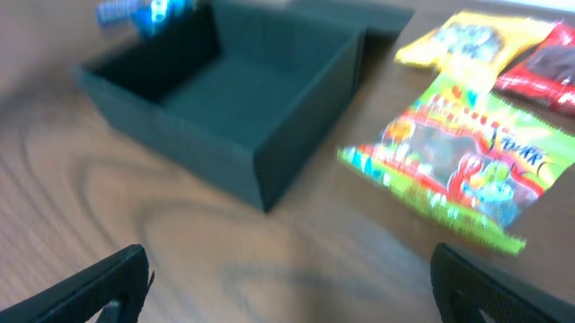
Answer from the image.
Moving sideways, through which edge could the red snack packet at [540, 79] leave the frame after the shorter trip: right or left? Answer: right
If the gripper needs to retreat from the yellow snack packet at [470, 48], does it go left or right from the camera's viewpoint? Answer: left
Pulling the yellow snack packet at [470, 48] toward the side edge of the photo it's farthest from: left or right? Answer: left
